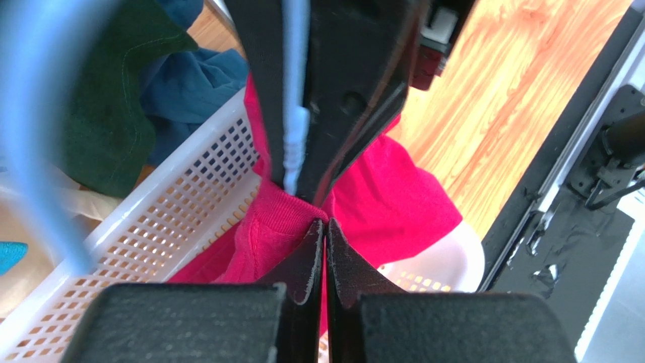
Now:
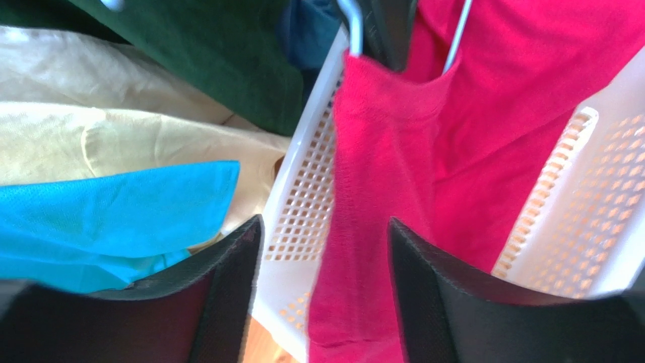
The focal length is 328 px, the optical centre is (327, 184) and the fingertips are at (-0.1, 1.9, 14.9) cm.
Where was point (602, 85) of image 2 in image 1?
[411, 255]
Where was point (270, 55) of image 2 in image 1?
[125, 106]
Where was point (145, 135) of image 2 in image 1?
out of view
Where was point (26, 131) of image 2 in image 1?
out of view
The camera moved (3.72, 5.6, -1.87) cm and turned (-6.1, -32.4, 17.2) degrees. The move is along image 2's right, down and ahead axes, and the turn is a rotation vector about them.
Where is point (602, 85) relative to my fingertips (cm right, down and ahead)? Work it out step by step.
In image 1: (411, 255)
Lens distortion: small
With the camera's turn undone = (411, 255) rotated by (6.1, 32.4, -17.2) degrees = (691, 166)
Shift in x = 691 - 602 = 89 px
Pixels from centre = 691 - 327 = 364 px
Depth = (focal length × move right - pixels from centre × move ahead) / shift = (328 × 3.72 - 364 × (-1.87)) / 89 = (1220.16 - (-680.68)) / 89 = 1900.84 / 89 = 21.4 cm
Right of the camera ≈ 18.3 cm
Down from the camera ≈ -6.5 cm
From the fingertips = (right, down, depth) - fingertips = (18.3, -6.5, 21.4) - (-0.1, 1.9, 14.9) = (18.4, -8.4, 6.5) cm
Would the fingertips close on that exact spot? no
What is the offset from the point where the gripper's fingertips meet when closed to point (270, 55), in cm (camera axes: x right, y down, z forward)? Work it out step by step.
In image 1: (125, 106)
Lens distortion: small
With the camera's turn undone = (125, 106) rotated by (6.1, 32.4, -17.2) degrees = (311, 113)
Shift in y = 113 - 55 = 58 px
Pixels from centre = 113 - 184 = -71 px
Depth = (focal length × move down - pixels from centre × move ahead) / shift = (328 × 5.6 - (-71) × (-1.87)) / 58 = (1836.8 - 132.77) / 58 = 1704.03 / 58 = 29.4 cm
Right of the camera = (x - centre x) × depth / focal length = (270 - 327) × 29.4 / 328 = -5.1 cm
Down from the camera = (y - centre y) × depth / focal length = (55 - 184) × 29.4 / 328 = -11.6 cm
From the fingertips = (right, down, depth) - fingertips = (-5.1, -11.6, 29.4) - (-0.1, 1.9, 14.9) = (-5.0, -13.5, 14.5) cm
Would the fingertips close on that exact spot? no
